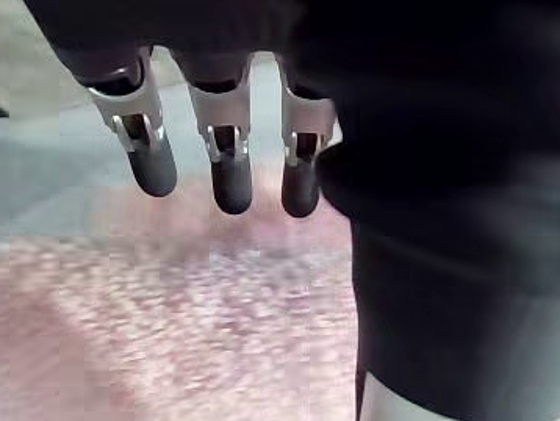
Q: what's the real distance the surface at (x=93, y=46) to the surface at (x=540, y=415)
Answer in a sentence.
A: The direct distance between the surface at (x=93, y=46) and the surface at (x=540, y=415) works out to 4 inches.
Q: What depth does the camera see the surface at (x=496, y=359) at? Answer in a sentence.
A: The distance between the lens and the surface at (x=496, y=359) is 2 inches.
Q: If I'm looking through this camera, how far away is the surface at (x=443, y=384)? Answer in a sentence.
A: Relative to the camera, the surface at (x=443, y=384) sits at a depth of 2 inches.
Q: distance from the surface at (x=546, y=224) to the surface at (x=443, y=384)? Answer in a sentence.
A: Going straight from the surface at (x=546, y=224) to the surface at (x=443, y=384) covers 1 inch.
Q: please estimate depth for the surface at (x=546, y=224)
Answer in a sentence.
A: In this image, the depth of the surface at (x=546, y=224) is roughly 2 inches.
